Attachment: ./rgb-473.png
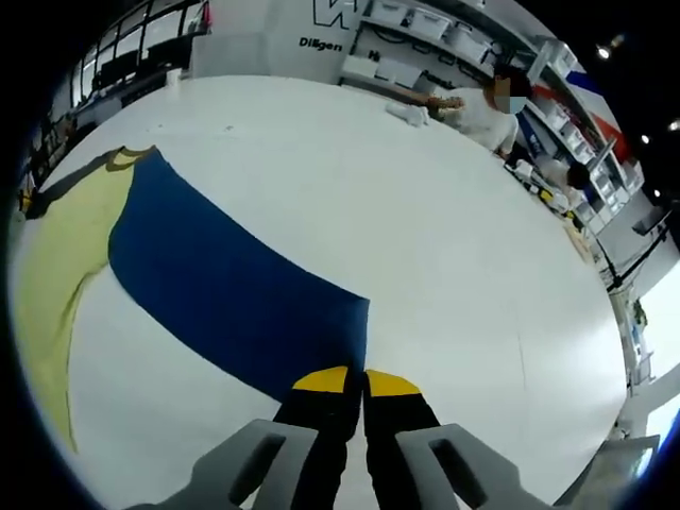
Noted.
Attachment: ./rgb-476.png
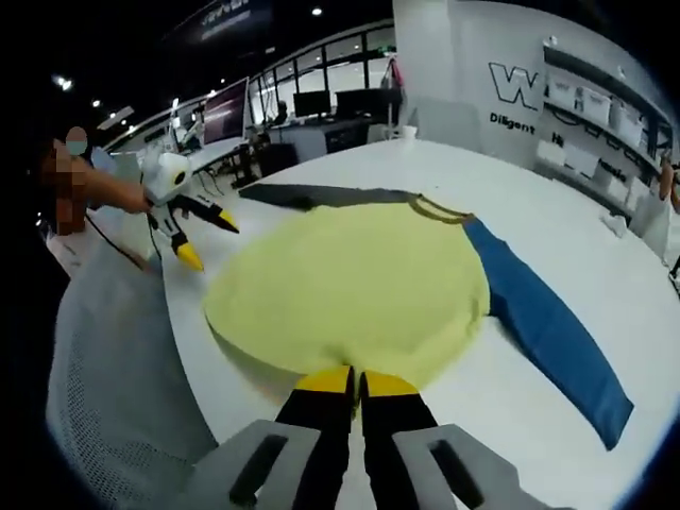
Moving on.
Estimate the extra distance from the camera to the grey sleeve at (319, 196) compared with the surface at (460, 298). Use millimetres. 231 millimetres
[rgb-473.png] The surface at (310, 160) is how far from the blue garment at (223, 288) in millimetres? 220 millimetres
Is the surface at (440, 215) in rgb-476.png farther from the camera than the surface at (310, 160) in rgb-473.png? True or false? True
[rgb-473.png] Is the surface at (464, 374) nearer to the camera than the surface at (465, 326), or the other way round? The surface at (464, 374)
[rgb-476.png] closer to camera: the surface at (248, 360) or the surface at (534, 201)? The surface at (248, 360)
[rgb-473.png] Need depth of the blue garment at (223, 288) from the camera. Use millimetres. 160 millimetres
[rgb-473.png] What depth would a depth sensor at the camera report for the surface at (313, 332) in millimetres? 162 millimetres
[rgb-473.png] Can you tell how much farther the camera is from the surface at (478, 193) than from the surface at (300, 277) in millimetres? 220 millimetres
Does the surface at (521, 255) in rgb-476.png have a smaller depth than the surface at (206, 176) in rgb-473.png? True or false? False
